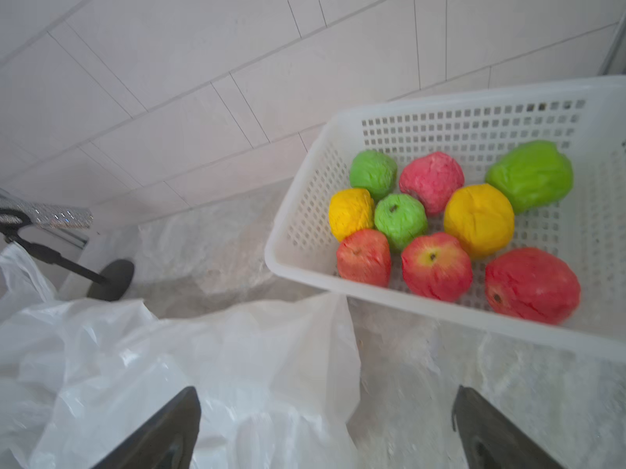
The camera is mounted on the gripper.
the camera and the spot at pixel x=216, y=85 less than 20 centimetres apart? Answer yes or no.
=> no
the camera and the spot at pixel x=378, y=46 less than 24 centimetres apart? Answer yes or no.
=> no
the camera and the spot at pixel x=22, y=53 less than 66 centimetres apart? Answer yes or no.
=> yes
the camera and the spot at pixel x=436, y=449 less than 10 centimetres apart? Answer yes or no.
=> no
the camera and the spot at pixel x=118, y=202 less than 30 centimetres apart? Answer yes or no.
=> no
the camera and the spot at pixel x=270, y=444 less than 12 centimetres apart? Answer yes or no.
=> no
